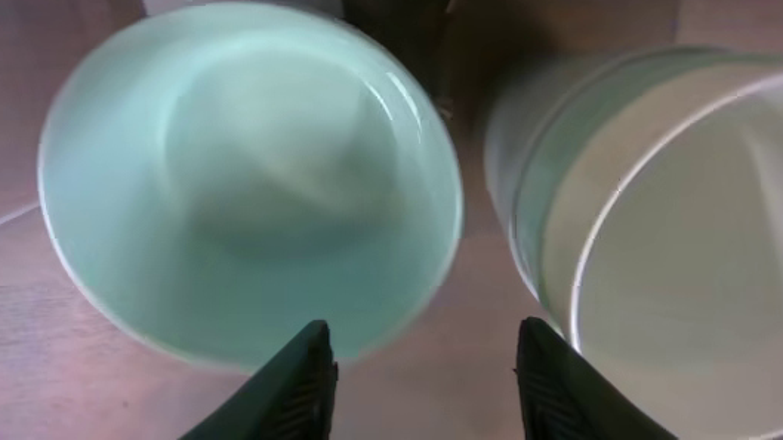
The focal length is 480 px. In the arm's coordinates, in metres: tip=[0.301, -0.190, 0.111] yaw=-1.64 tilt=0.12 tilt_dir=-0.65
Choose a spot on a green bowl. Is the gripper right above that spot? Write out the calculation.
Green bowl: at (249, 187)
Spot straight below the gripper: (410, 154)
Gap right in the image ≈ -0.065 m
Gap up in the image ≈ -0.007 m
Image right, in the arm's axes = (cos(yaw), sin(yaw)) = (cos(-1.64), sin(-1.64)) = (-0.069, -0.998)
Image up, in the arm's axes = (-sin(yaw), cos(yaw)) = (0.998, -0.069)
Move = gap right · image right + gap up · image up = -0.065 · (-0.069, -0.998) + (-0.007) · (0.998, -0.069) = (-0.003, 0.065) m
Target = tip + move = (0.301, -0.190) + (-0.003, 0.065) = (0.298, -0.125) m
Distance to move = √((-0.003)² + 0.065²) = 0.065 m
Lined up (within 0.02 m)? 0.065 ≥ 0.02, so no
